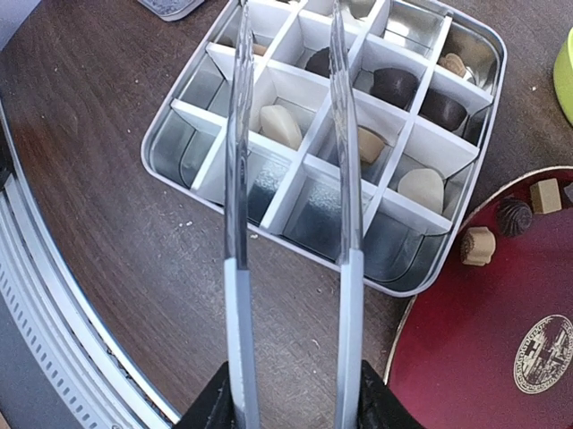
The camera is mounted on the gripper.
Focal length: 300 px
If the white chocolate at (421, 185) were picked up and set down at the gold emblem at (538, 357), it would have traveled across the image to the right.
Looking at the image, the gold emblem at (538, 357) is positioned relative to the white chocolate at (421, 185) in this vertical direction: down.
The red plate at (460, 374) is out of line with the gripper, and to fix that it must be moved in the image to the left.
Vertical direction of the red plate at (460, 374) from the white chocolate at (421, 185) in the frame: down
